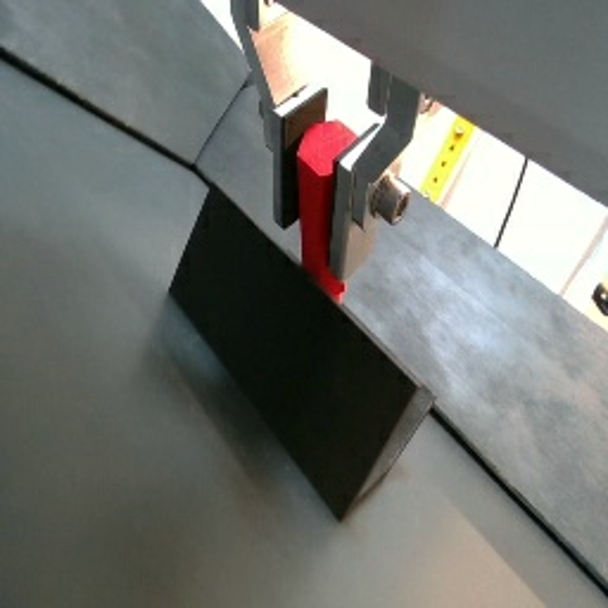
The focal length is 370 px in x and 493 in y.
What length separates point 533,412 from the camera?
33.9 centimetres

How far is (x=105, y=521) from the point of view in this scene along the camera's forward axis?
0.083m

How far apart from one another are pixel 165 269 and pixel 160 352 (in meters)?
0.072

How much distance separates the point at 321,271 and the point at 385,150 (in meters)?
0.057

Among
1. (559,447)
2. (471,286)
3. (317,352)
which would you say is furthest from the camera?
(471,286)

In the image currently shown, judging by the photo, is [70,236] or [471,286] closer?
[70,236]

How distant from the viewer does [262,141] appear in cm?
53.5

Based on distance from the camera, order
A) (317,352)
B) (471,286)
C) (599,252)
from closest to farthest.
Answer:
(317,352), (471,286), (599,252)

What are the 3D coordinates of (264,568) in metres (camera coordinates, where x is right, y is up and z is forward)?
(-0.009, -0.054, 0.101)

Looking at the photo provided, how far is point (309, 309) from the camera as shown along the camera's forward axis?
0.150 metres

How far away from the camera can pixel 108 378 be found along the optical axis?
118 millimetres

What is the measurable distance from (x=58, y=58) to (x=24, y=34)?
1.08 inches

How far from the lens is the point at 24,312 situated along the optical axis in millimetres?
116

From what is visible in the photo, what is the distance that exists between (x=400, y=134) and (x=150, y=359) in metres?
0.104

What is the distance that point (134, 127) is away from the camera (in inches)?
16.76

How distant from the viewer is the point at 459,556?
0.578ft

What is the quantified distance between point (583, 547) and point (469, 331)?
0.528 feet

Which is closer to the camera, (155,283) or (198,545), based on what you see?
(198,545)

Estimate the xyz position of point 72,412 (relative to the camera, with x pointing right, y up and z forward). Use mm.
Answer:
(-60, -21, 99)

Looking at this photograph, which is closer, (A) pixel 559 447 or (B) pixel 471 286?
(A) pixel 559 447

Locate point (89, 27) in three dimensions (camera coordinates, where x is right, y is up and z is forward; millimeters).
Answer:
(-217, 219, 384)

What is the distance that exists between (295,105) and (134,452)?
9.8 cm

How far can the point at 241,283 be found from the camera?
6.63 inches
